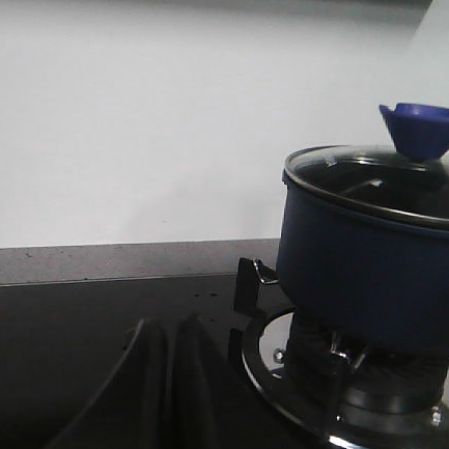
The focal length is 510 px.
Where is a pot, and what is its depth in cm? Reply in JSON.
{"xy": [392, 247], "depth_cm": 27.0}
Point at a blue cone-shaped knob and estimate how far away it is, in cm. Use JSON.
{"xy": [424, 132], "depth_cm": 30.2}
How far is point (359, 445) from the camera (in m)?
0.300
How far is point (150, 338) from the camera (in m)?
0.099
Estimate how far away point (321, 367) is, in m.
0.340
